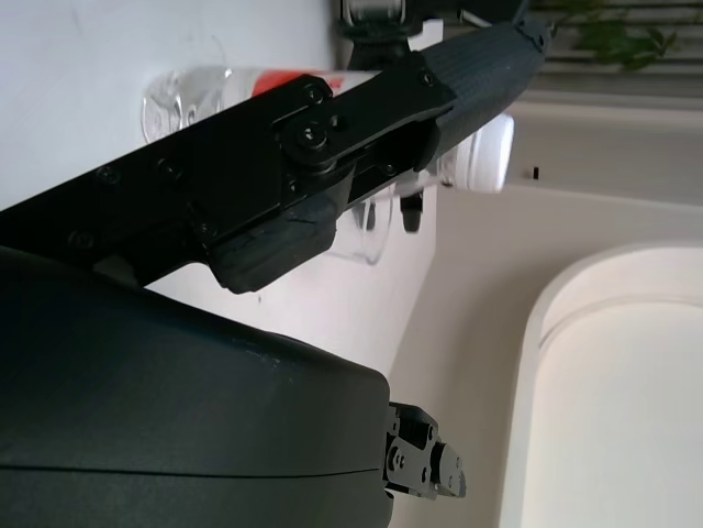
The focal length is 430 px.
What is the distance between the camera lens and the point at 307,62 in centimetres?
35.0

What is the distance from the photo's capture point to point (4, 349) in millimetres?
44
